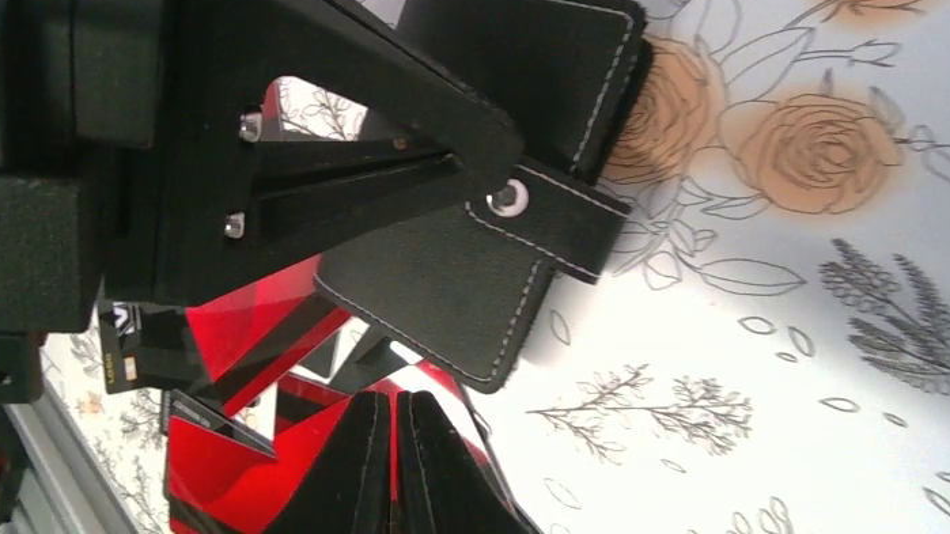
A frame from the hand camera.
distance gripper fingertips→the black card holder at (445, 276) in mm?
71 mm
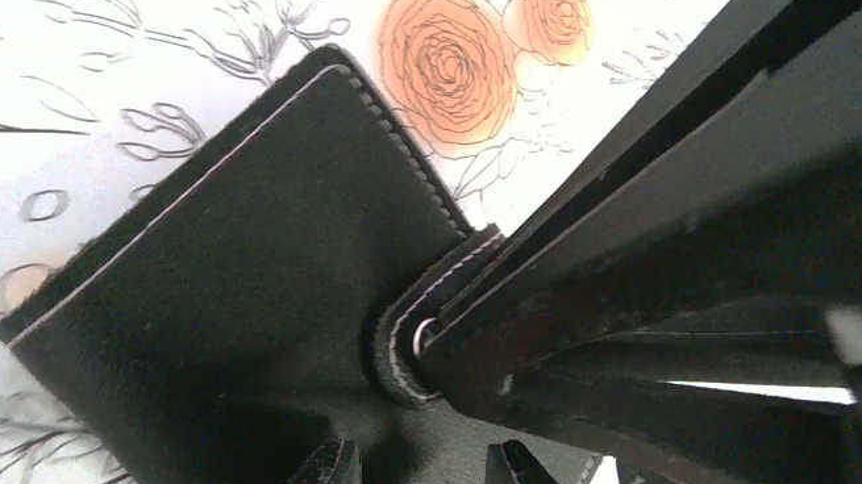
distance gripper fingertips→the black card holder at (192, 333) in mm?
44 mm
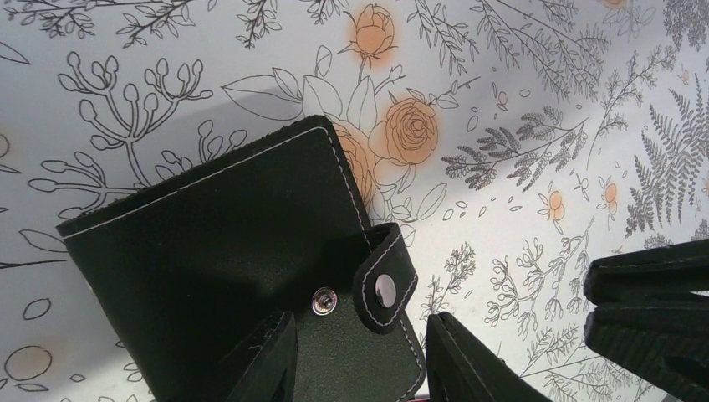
distance gripper fingertips→the black card holder at (212, 251) in mm?
44 mm
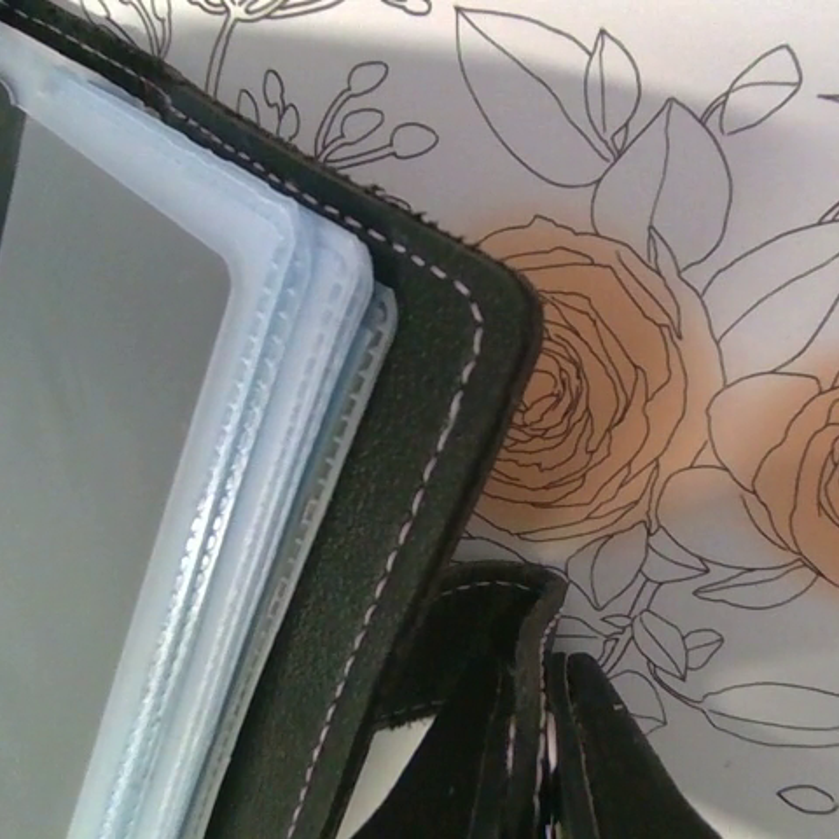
distance gripper fingertips→the black card holder at (285, 759) in mm?
33 mm
